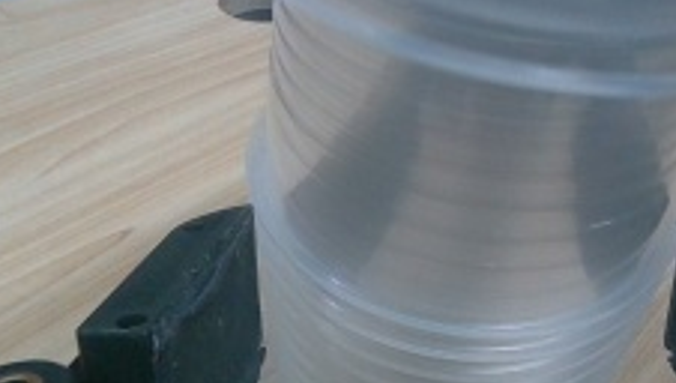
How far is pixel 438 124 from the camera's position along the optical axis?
0.065 meters

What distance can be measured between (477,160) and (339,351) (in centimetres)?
3.5

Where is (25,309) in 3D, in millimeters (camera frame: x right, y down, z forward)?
(-93, 36, 203)

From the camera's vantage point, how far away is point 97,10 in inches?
13.63

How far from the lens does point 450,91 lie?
0.207 feet

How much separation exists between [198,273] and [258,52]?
0.248m

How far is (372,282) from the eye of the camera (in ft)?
0.260

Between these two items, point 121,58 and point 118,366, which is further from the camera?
point 121,58

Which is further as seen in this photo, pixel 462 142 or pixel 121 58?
pixel 121 58

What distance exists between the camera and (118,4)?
35.2 centimetres

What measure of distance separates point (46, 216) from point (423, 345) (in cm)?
18.9

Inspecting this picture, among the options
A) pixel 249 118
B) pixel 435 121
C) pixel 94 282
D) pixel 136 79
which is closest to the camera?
pixel 435 121

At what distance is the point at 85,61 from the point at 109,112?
0.147ft

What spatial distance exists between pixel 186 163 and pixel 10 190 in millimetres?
61

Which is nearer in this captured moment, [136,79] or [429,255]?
[429,255]

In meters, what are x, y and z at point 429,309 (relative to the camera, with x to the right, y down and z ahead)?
(0.011, 0.014, 0.078)

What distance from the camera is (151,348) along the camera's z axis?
6.7cm

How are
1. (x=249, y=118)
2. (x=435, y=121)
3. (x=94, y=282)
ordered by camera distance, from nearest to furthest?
1. (x=435, y=121)
2. (x=94, y=282)
3. (x=249, y=118)

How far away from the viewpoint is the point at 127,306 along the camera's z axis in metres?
0.074

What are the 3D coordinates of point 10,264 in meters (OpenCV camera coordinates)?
(-0.103, 0.024, 0.217)

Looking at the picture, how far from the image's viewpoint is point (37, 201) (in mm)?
240

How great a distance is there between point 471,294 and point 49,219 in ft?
0.637

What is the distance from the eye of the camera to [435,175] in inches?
2.69
